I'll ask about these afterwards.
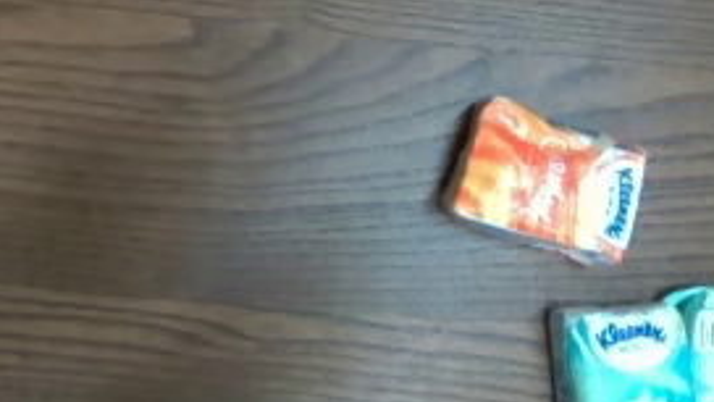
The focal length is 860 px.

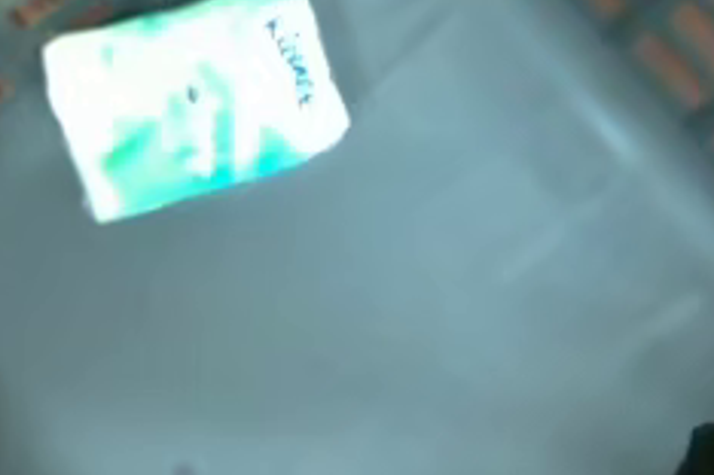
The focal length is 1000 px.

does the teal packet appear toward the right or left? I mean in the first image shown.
Right.
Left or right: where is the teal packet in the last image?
Left.
